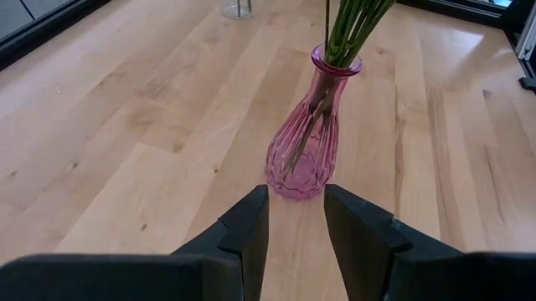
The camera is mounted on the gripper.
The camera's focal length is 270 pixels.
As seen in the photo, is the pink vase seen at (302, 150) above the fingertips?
Yes.
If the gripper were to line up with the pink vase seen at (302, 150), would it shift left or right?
Right.
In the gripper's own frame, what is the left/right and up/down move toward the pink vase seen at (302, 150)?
Right 0.017 m and down 0.022 m.
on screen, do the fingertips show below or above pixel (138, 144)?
Below.
